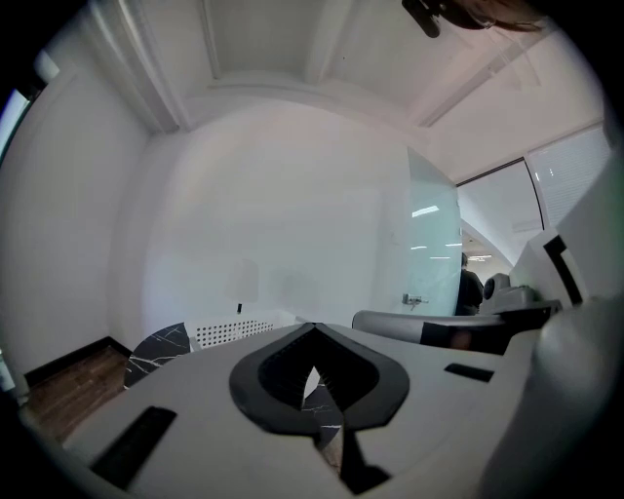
- the spot at pixel (x=352, y=182) camera distance (cm): 104
- estimated depth of the spot at pixel (x=313, y=144) (cm): 100
- nearer item, the spot at pixel (x=377, y=271) vs the spot at pixel (x=270, y=294): spot at pixel (x=270, y=294)
- the spot at pixel (x=430, y=189) to the spot at pixel (x=192, y=237) depth separation (cm): 30
- camera range to the spot at pixel (x=274, y=308) (cm): 88
